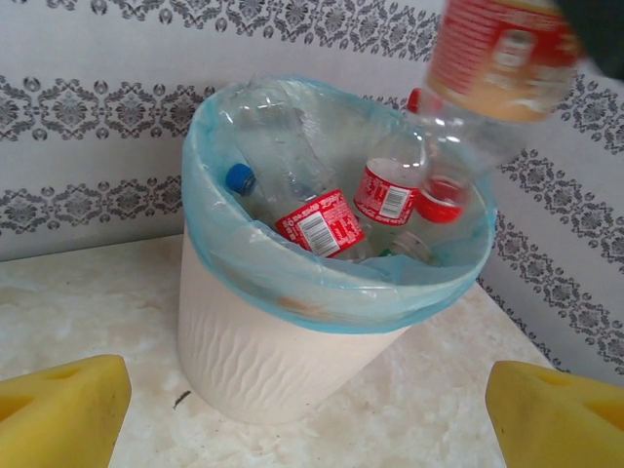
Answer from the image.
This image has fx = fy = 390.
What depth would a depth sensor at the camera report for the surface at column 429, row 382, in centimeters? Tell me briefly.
About 55.8 centimeters from the camera.

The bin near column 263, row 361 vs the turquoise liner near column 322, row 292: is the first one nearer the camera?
No.

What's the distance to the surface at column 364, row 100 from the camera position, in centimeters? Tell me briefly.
Approximately 41.1 centimeters.

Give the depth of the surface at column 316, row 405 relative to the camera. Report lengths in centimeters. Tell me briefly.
Somewhere near 43.8 centimeters.

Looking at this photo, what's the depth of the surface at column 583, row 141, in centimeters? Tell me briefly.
Looks like 63.8 centimeters.

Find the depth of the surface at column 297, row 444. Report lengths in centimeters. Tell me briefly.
43.9 centimeters or so.

